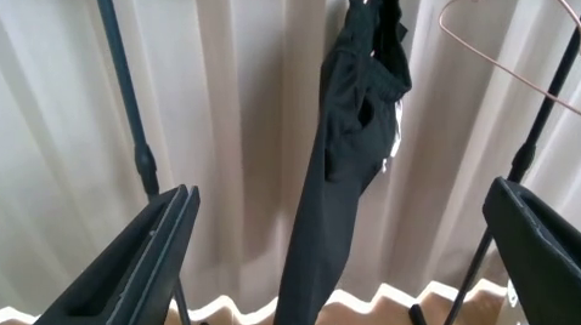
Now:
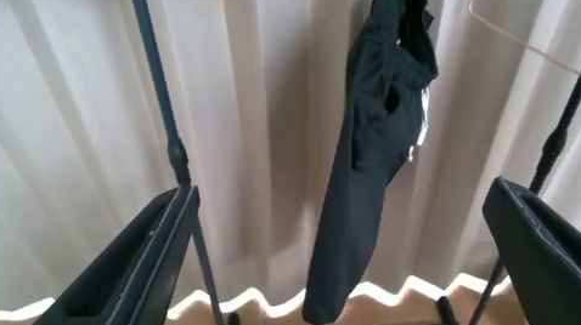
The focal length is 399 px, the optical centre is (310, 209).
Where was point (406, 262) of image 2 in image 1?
[378, 270]
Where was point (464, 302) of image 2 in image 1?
[436, 310]
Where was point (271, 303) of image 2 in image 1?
[243, 312]
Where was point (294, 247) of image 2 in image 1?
[267, 256]
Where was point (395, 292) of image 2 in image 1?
[368, 300]
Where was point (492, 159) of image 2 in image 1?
[463, 171]
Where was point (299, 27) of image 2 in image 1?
[274, 35]
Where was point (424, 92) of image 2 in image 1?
[398, 104]
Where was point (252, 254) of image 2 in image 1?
[223, 262]
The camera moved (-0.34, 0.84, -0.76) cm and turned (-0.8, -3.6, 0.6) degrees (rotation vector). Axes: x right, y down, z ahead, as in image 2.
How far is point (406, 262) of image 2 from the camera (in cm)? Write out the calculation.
In image 1: (378, 270)
Lens distortion: small
Corrected for the turn = (378, 270) rotated by (0.8, 3.6, -0.6) degrees = (405, 264)
Shift in y = 264 − 262 = 2 px, too small to triangulate
Depth ≈ 134.1 cm
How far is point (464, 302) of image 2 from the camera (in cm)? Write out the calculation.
In image 1: (436, 310)
Lens distortion: small
Corrected for the turn = (436, 310) rotated by (0.8, 3.6, -0.6) degrees = (465, 305)
Shift in y = 305 − 302 = 3 px, too small to triangulate
Depth ≈ 144.1 cm
